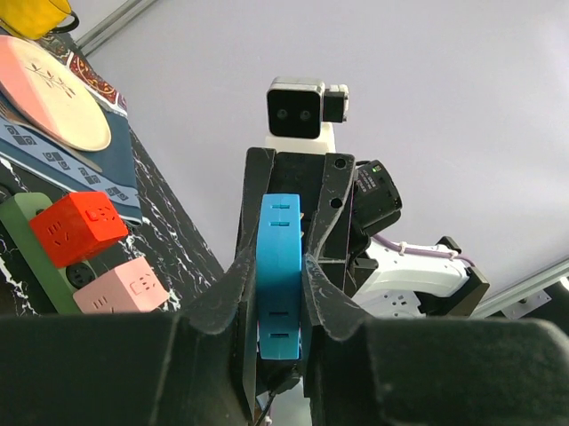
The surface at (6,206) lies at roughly 366 mm from the camera.
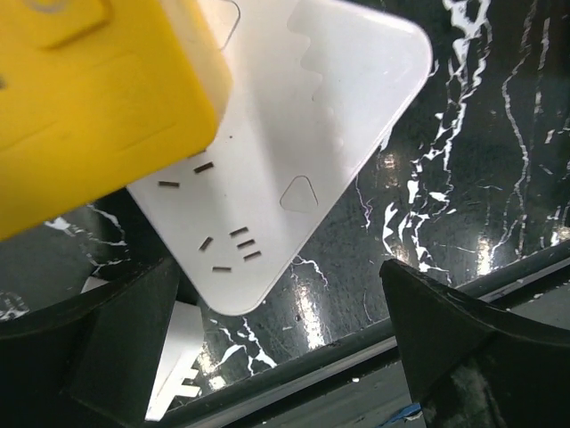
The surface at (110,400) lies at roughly 91 mm from the camera.
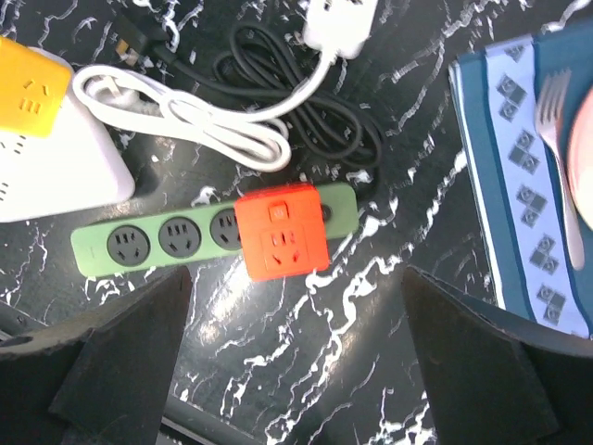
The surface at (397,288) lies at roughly 363 mm from the camera.
